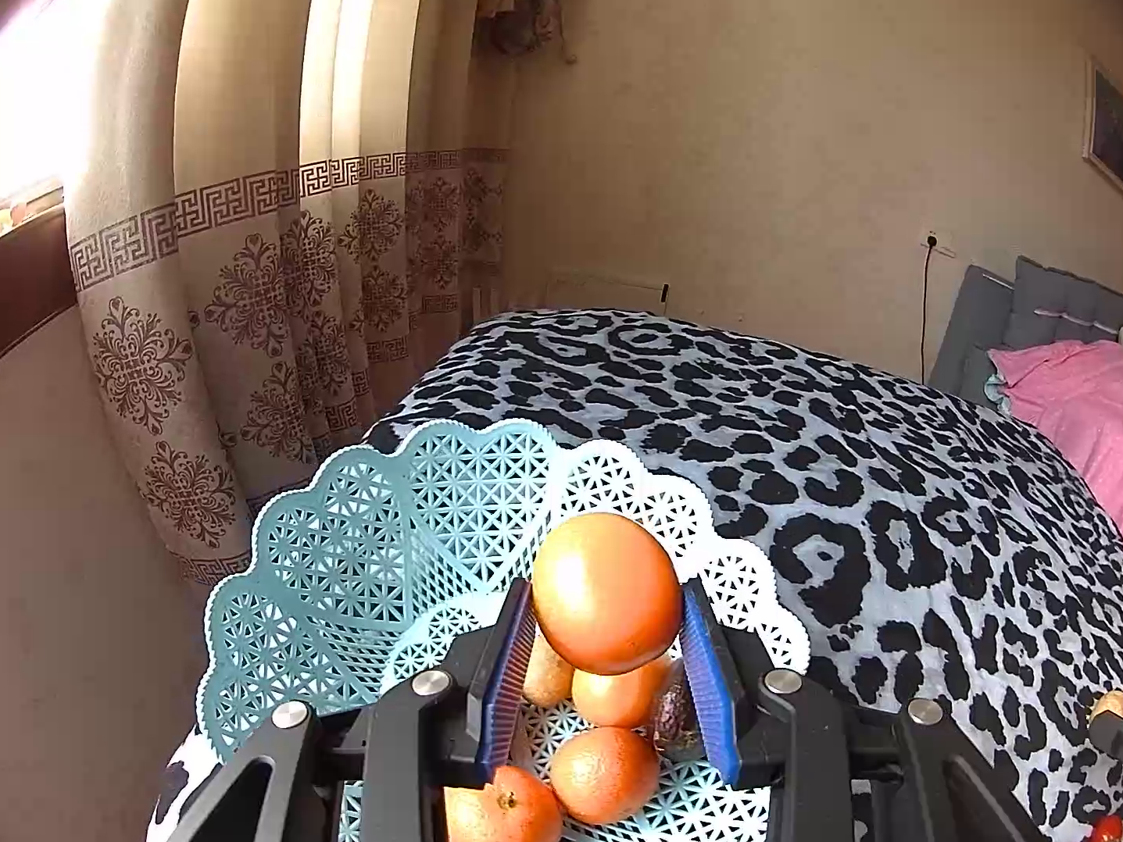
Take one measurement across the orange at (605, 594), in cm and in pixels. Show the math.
Actual span: about 3.9 cm
Edge pixels: (586, 515), (625, 671)
Span in pixels = sqrt((625 - 586)^2 + (671 - 515)^2) = 161 px
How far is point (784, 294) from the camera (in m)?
1.479
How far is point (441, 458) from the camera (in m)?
0.205
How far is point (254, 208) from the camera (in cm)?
35.0
